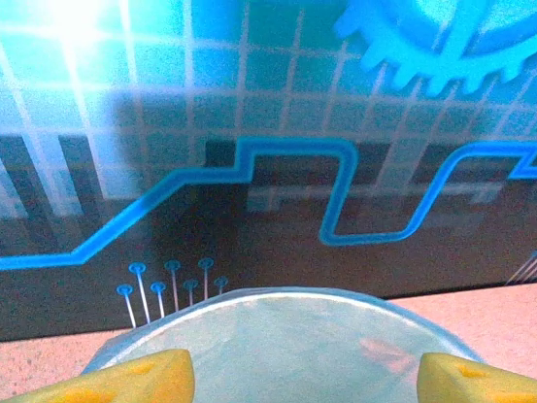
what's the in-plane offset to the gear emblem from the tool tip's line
46 mm to the right, 87 mm up.
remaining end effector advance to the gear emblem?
About 242 mm.
